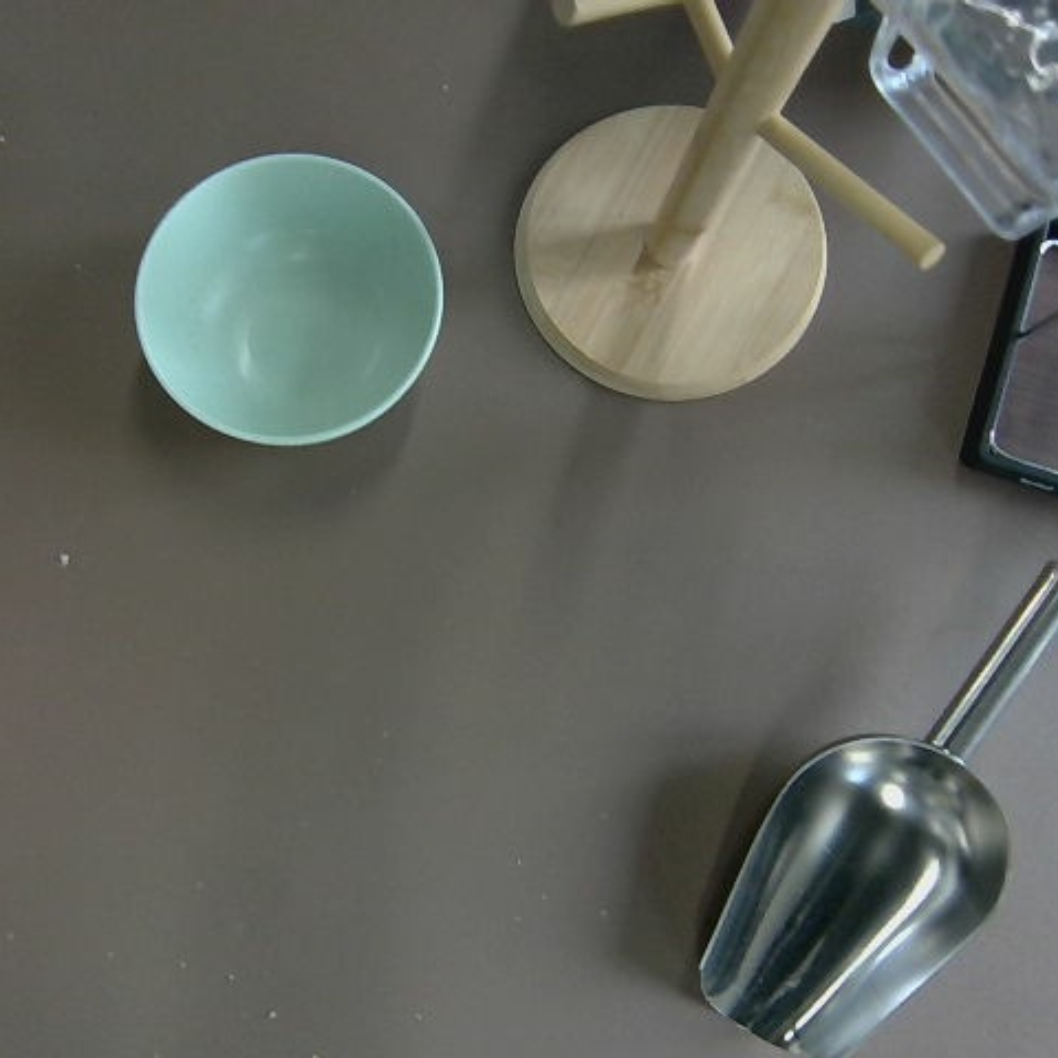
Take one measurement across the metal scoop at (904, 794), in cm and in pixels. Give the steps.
True size ≈ 8.3 cm
Edge pixels: (852, 742), (1000, 890)
Size in pixels = √((1000 - 852)² + (890 - 742)²) = 209 px
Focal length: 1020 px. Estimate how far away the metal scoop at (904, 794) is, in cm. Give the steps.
Depth = focal length × true size / size in pixels = 1020 × 8.3 / 209 = 40.5 cm
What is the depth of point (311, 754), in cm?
46.8
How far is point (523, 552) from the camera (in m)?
0.481
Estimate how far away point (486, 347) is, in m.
0.498
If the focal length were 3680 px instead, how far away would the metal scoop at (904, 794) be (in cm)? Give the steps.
Depth = focal length × true size / size in pixels = 3680 × 8.3 / 209 = 146.1 cm
